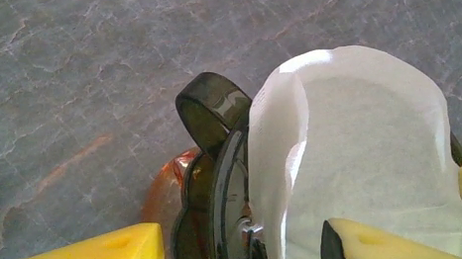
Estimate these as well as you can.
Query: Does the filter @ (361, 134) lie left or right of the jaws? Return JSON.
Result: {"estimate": "right"}
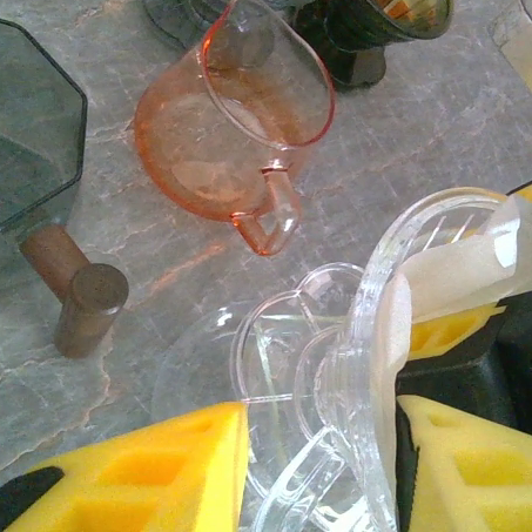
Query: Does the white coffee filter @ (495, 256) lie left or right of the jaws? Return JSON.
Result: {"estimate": "right"}
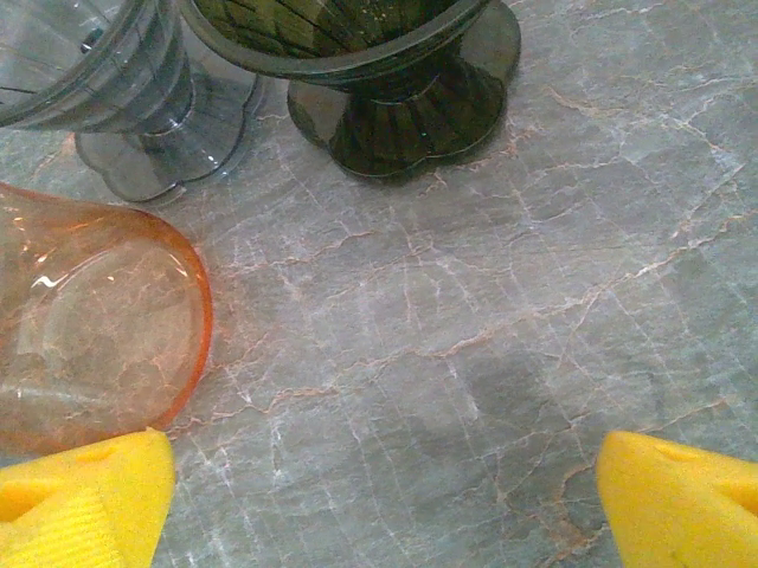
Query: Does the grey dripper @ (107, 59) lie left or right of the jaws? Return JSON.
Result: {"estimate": "left"}
